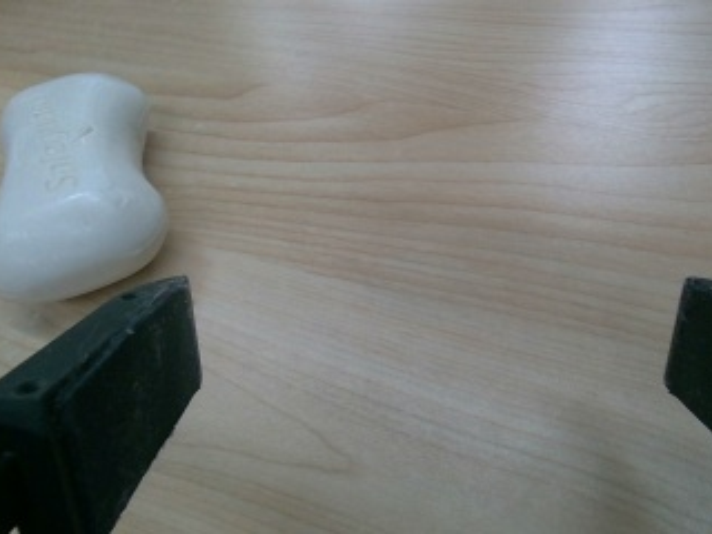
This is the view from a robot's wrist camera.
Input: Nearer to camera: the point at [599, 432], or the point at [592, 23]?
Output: The point at [599, 432]
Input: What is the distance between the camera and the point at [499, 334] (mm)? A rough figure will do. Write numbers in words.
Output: One hundred twenty-seven millimetres
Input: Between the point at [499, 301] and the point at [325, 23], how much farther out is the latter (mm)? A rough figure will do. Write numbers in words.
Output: One hundred three millimetres
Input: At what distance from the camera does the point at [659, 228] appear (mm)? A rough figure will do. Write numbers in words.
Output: One hundred thirty-seven millimetres
